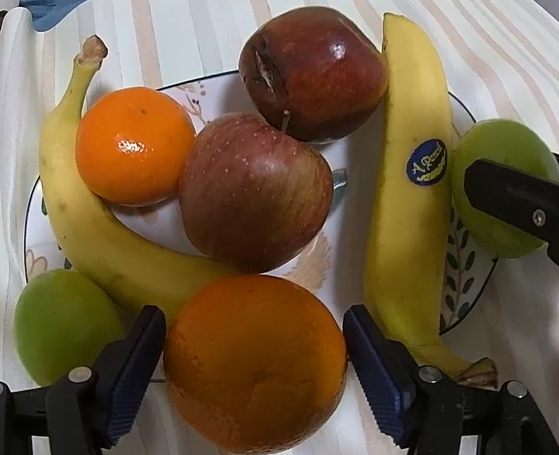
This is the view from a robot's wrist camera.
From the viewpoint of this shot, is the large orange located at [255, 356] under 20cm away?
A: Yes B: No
A
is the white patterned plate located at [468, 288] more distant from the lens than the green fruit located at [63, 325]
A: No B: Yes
B
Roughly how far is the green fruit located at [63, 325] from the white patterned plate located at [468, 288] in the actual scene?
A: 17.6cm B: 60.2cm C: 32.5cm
A
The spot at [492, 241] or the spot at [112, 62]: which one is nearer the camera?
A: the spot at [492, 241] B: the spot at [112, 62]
A
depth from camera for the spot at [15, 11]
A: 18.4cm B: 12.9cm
B
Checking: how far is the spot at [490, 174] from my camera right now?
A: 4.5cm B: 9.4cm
B
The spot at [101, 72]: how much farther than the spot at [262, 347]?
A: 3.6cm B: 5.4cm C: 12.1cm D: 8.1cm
D
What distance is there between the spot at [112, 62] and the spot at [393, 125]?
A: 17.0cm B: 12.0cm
A
